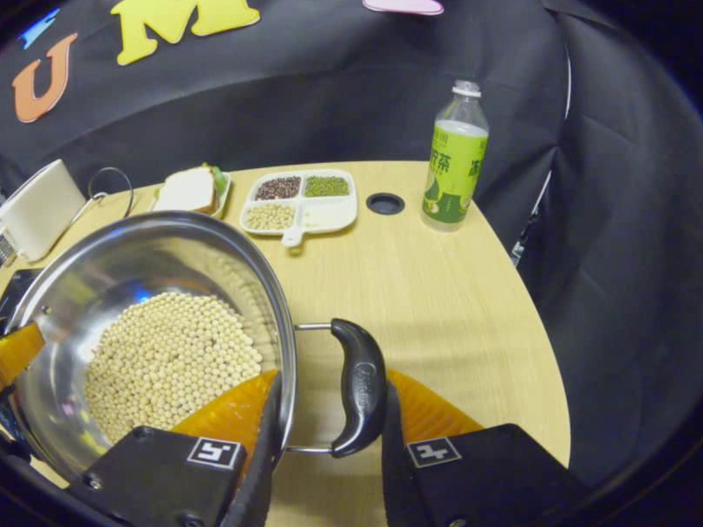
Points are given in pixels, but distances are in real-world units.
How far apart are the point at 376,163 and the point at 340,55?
282mm

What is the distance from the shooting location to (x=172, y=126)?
472 millimetres

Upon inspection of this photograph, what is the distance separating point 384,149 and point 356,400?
0.626 m

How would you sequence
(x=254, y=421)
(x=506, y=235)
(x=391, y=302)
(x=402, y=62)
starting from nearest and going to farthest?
(x=254, y=421) → (x=391, y=302) → (x=402, y=62) → (x=506, y=235)

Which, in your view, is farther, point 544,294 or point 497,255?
point 544,294

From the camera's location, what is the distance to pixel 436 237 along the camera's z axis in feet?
1.162

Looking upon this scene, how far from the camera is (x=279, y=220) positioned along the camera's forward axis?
362 millimetres

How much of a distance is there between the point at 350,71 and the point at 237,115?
268 millimetres

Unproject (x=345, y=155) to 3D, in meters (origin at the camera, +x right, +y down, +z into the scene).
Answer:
(-0.009, -0.286, 0.608)

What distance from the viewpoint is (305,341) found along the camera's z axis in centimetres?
25.2

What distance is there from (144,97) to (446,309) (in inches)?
29.49

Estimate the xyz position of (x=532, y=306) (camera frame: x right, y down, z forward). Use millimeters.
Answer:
(212, 55, 272)

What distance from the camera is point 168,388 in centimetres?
15.7

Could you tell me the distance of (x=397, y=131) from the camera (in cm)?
56.9

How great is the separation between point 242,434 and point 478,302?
27.2 cm

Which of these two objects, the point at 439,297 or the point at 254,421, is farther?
the point at 439,297

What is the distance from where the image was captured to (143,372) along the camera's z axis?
0.164 meters

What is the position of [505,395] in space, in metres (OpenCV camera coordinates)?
(0.148, 0.137, 0.204)

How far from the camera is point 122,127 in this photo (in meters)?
0.420

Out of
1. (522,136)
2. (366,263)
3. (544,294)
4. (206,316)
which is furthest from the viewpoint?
(544,294)

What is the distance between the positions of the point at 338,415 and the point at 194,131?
2.188ft

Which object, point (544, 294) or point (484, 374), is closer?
point (484, 374)

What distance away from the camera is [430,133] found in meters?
0.574
